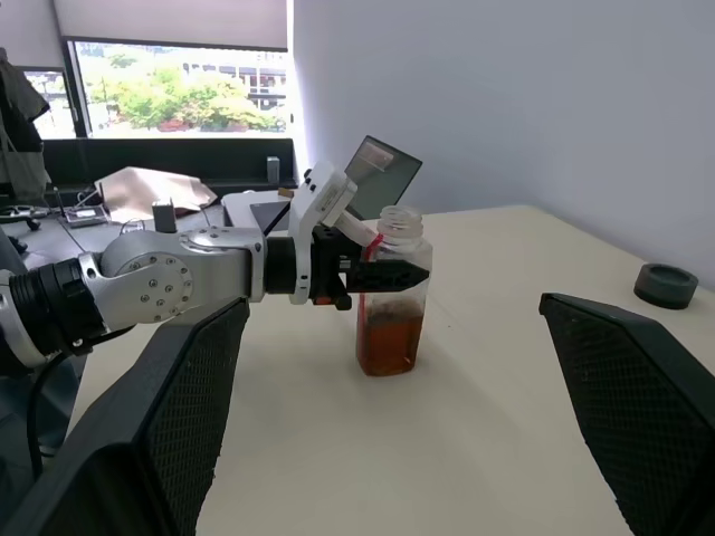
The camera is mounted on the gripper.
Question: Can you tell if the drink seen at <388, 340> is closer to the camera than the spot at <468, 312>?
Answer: Yes

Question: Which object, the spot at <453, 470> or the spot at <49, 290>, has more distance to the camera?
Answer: The spot at <453, 470>

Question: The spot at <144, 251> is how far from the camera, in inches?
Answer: 11.5 inches

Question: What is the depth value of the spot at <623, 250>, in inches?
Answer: 27.1 inches

